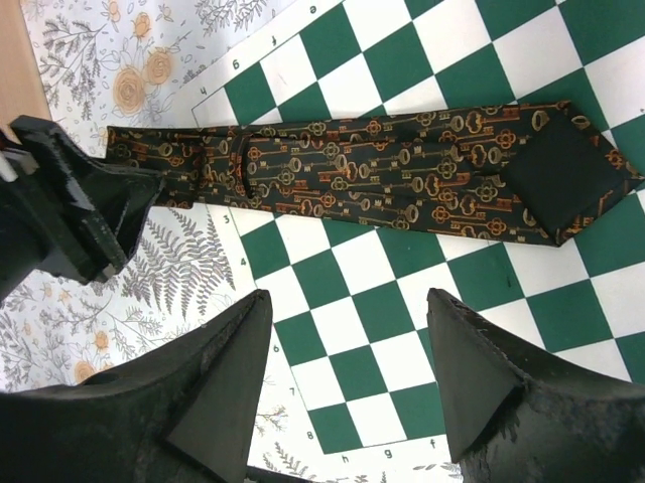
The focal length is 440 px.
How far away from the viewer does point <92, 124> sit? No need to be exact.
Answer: about 42cm
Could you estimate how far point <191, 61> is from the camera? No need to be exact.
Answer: about 36cm
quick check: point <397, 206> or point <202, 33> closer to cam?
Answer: point <397, 206>
